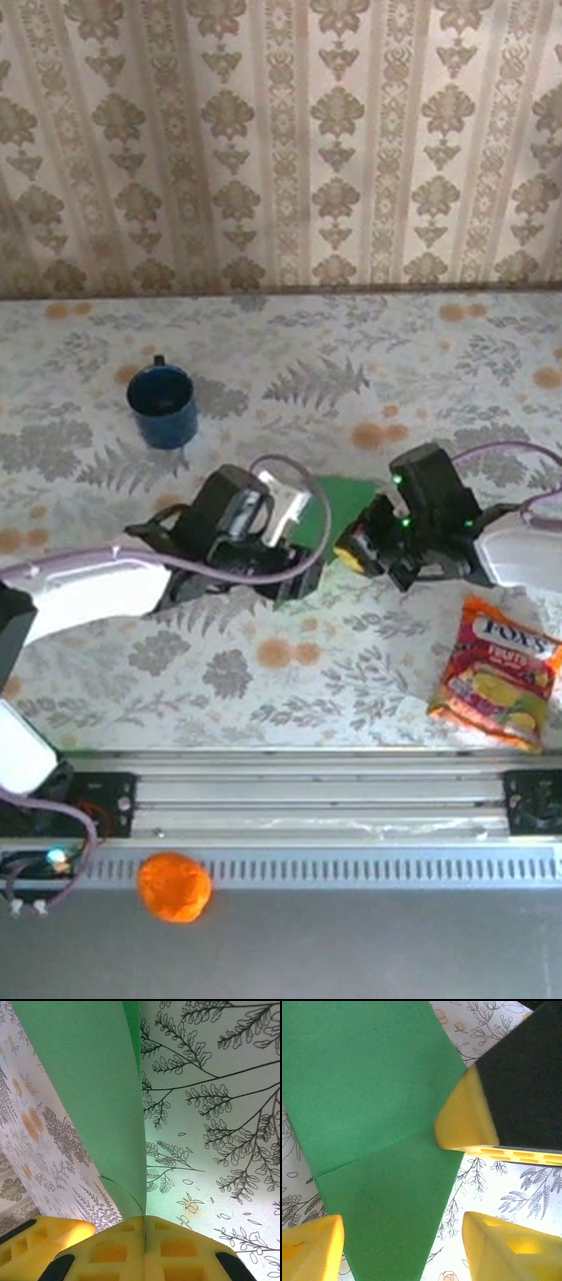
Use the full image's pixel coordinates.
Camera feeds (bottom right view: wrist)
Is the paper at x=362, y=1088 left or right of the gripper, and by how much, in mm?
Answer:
24 millimetres to the left or so.
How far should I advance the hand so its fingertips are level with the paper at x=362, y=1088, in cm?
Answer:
Around 6.9 centimetres forward.
